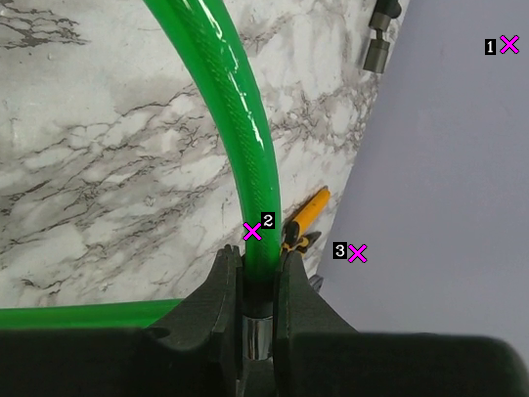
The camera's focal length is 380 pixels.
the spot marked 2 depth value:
4.8 in
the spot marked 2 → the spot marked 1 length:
25.2 in
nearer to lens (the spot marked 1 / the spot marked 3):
The spot marked 1
